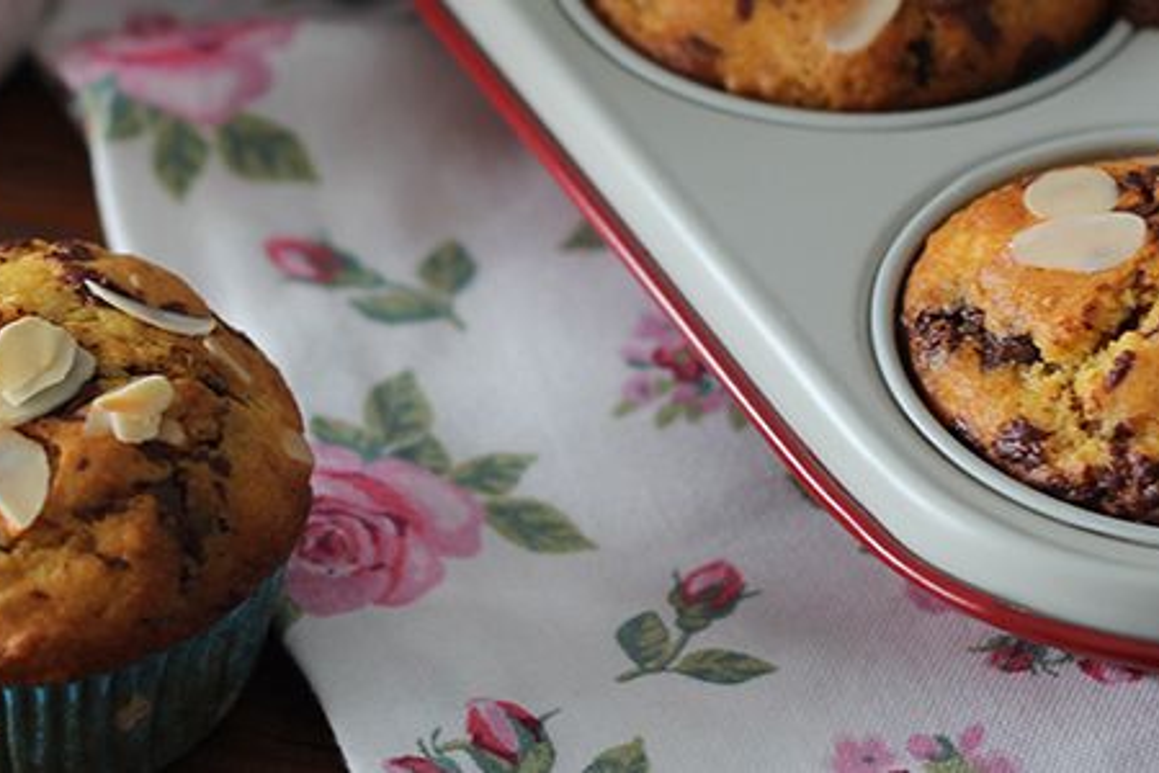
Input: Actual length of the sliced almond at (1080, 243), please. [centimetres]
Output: 1.6 cm
